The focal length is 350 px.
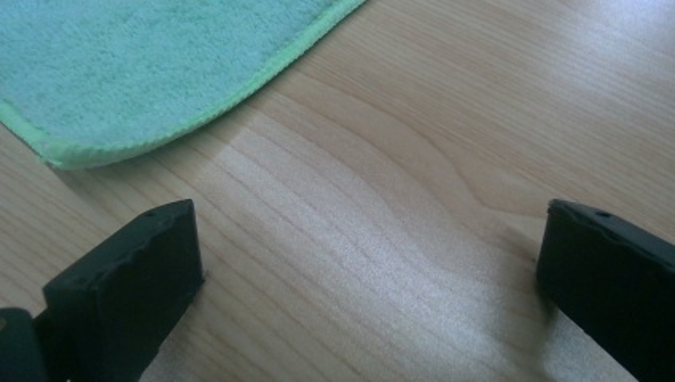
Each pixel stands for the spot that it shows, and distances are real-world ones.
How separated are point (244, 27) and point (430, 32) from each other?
0.07 meters

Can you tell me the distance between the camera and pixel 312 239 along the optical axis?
101 millimetres

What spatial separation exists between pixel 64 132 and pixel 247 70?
0.07 meters

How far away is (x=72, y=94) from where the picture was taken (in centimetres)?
12.2

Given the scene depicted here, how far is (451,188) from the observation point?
0.355 ft

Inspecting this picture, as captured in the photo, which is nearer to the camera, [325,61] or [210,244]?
[210,244]

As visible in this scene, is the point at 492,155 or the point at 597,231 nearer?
the point at 597,231

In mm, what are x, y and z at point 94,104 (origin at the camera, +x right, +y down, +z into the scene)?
(-85, -30, 121)

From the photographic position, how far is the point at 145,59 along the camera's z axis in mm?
131

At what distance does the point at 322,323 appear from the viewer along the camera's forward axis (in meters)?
0.09

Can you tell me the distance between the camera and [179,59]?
0.432 feet

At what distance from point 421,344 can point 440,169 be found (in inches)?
2.08

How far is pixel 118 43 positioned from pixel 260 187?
0.283ft

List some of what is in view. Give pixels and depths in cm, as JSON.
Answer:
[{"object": "cloth", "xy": [136, 64], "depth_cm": 13.0}]

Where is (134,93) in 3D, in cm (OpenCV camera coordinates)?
(-7.3, -3.5, 12.4)

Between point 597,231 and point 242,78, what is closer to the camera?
point 597,231

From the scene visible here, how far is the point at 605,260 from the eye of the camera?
0.215 feet

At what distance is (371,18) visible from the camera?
14.2cm
